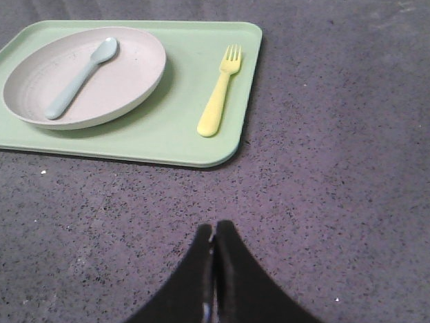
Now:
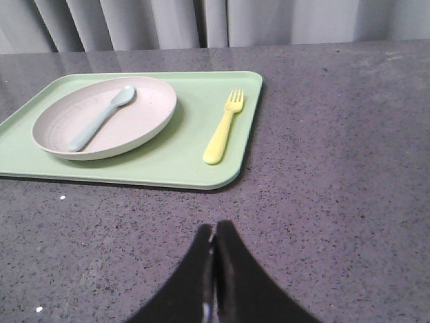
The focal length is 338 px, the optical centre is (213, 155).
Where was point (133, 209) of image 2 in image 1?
[122, 188]
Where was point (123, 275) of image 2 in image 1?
[115, 263]
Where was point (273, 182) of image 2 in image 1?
[274, 159]
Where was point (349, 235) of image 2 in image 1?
[356, 221]
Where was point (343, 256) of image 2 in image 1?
[349, 245]
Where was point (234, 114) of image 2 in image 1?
[231, 75]
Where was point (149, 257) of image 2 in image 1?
[142, 243]
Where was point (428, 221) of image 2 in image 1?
out of view
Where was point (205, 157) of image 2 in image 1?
[200, 128]
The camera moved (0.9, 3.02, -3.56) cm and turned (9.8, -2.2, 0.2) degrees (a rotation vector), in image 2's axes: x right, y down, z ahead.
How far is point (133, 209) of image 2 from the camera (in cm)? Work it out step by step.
Same point in image 1: (122, 188)
Lens distortion: small
With the camera's turn undone = (122, 188) rotated by (-9.8, 2.2, -0.2) degrees = (133, 248)
Shift in y = 248 − 209 = 39 px
Pixels from centre = 248 − 155 = 93 px
Depth = (focal length × move down − pixels from centre × move ahead) ÷ shift = (338 × 3.02 − 93 × (-3.56)) ÷ 39 = (1020.76 − (-331.08)) ÷ 39 = 1351.84 ÷ 39 = 34.7 cm
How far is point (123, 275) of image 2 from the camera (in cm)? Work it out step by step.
Same point in image 1: (115, 263)
Lens distortion: small
With the camera's turn undone = (115, 263) rotated by (-9.8, 2.2, -0.2) degrees = (123, 330)
Shift in y = 330 − 275 = 55 px
Pixels from centre = 330 − 155 = 175 px
Depth = (focal length × move down − pixels from centre × move ahead) ÷ shift = (338 × 3.02 − 175 × (-3.56)) ÷ 55 = (1020.76 − (-623)) ÷ 55 = 1643.76 ÷ 55 = 29.9 cm
